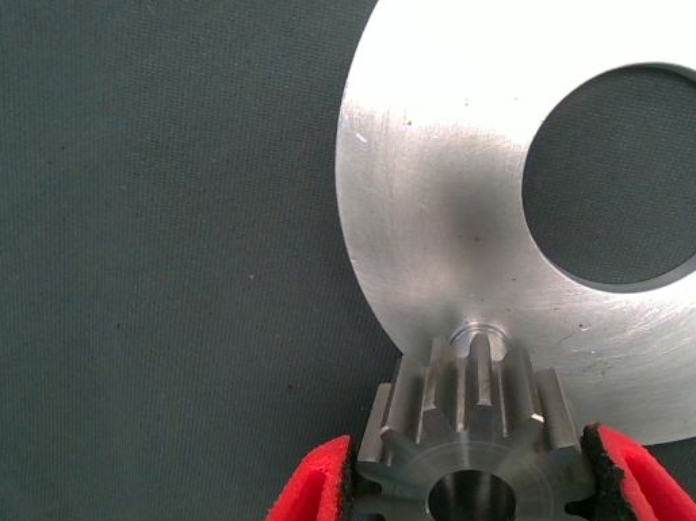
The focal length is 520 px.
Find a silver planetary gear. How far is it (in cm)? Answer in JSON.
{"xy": [470, 451], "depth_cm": 8.5}
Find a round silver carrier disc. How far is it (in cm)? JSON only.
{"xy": [681, 353], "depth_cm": 12.9}
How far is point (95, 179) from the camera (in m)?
0.133
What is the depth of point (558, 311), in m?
0.128
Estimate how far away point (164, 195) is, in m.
0.133
